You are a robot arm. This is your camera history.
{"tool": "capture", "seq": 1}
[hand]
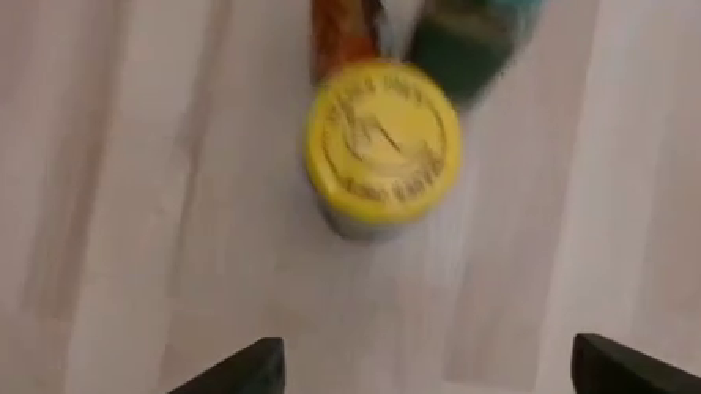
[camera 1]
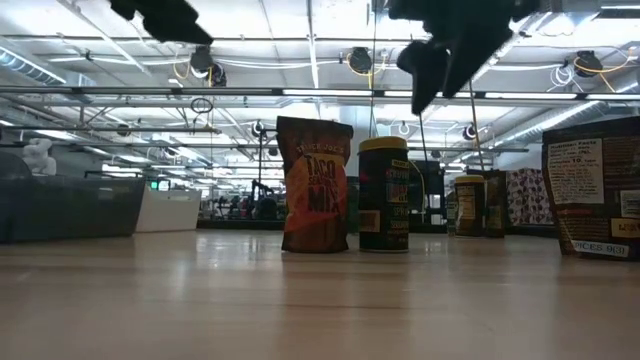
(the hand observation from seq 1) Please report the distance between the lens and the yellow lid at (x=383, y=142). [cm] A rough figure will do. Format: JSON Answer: {"answer_cm": 15}
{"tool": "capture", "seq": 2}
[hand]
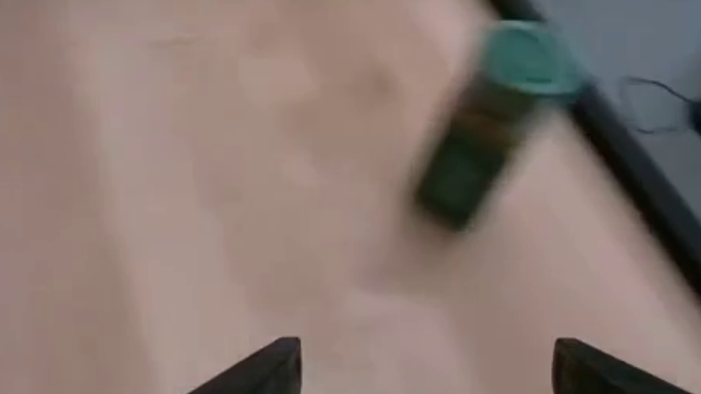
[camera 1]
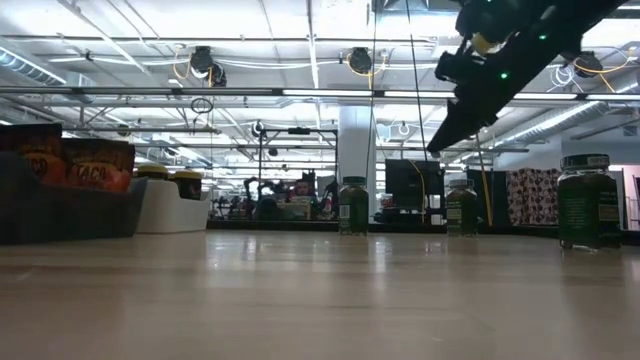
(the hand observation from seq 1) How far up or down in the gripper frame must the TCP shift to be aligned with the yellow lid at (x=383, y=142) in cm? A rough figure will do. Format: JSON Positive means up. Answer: {"up_cm": 4}
